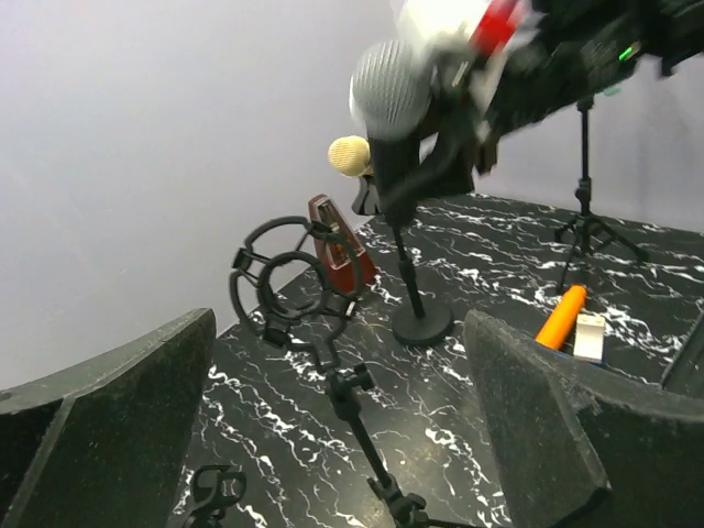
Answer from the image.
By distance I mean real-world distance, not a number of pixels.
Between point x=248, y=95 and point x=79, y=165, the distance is 33.2 centimetres.
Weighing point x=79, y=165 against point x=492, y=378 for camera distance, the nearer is point x=492, y=378.
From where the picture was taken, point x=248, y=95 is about 84.4 centimetres away.
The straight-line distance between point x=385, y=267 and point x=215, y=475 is 58.3 centimetres.
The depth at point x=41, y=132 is 65.7 centimetres.
